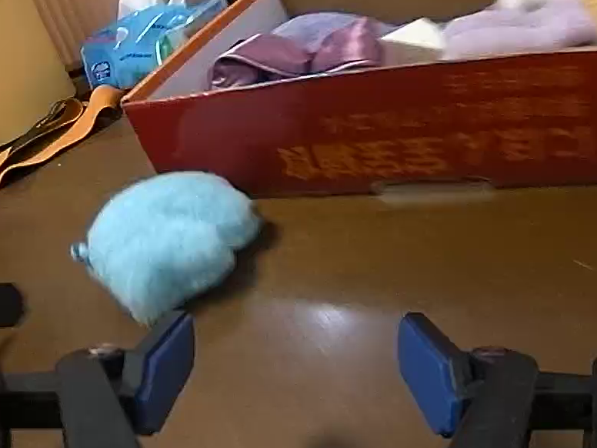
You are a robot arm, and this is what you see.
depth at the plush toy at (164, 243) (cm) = 25
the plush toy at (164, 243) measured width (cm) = 8
